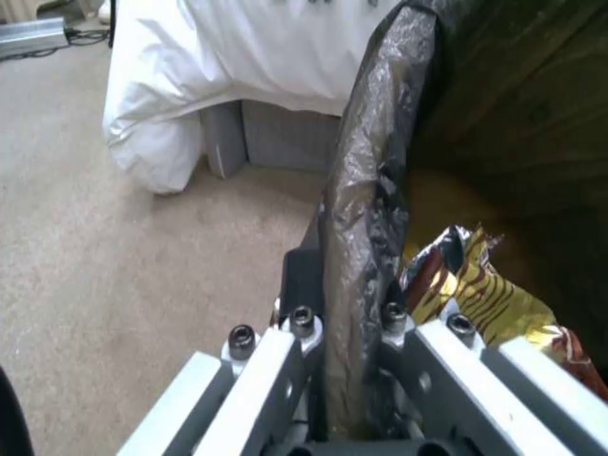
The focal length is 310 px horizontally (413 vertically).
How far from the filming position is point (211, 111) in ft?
2.484

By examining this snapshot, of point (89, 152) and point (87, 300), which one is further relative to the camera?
point (89, 152)

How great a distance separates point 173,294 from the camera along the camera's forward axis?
659 millimetres

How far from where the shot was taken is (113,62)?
618 millimetres

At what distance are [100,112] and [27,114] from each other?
0.780ft

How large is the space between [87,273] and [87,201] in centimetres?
19.8

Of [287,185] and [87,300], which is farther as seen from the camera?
[287,185]

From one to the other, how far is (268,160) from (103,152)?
509 mm

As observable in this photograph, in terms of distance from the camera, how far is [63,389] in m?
0.552

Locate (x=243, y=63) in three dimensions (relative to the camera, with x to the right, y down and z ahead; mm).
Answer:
(-122, -255, 635)

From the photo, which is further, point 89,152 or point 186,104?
point 89,152

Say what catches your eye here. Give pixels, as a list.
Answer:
- yellow-brown wrapper (481,297)

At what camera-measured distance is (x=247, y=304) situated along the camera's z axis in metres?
0.645

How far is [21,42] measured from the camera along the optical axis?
1222 mm

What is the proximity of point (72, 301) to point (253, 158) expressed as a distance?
0.497 m

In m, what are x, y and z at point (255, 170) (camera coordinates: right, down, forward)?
(-0.134, -0.124, 0.879)

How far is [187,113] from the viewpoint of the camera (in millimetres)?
740

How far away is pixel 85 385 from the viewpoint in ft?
1.823
